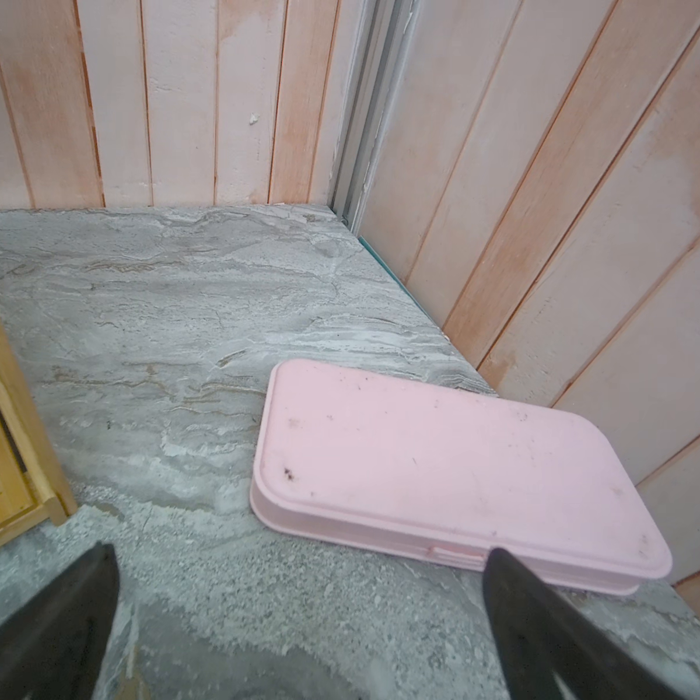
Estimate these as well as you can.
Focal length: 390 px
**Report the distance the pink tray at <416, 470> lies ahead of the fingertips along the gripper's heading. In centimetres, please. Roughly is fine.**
9

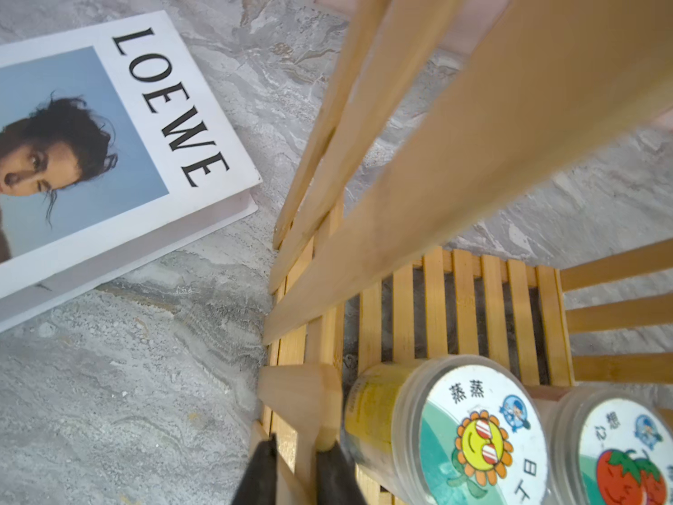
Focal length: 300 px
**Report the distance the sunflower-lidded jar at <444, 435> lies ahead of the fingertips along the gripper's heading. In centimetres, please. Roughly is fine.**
3

